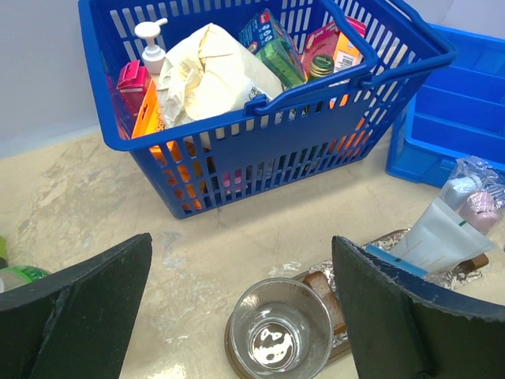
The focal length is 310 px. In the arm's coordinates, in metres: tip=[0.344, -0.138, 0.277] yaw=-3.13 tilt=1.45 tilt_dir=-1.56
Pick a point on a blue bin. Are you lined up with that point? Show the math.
Blue bin: at (271, 145)
Going straight down, the gripper lands at: (245, 313)
Gap right in the image ≈ 0.027 m
Gap up in the image ≈ 0.188 m
Image right, in the arm's axes = (cos(yaw), sin(yaw)) = (cos(-3.13), sin(-3.13)) = (-1.000, -0.012)
Image up, in the arm's axes = (-sin(yaw), cos(yaw)) = (0.012, -1.000)
Move = gap right × image right + gap up × image up = 0.027 × (-1.000, -0.012) + 0.188 × (0.012, -1.000) = (-0.025, -0.188) m
New position = tip + move = (0.344, -0.138) + (-0.025, -0.188) = (0.319, -0.326) m
Length of the move = √((-0.025)² + (-0.188)²) = 0.190 m
Lined up (within 0.02 m)? 0.190 ≥ 0.02, so no
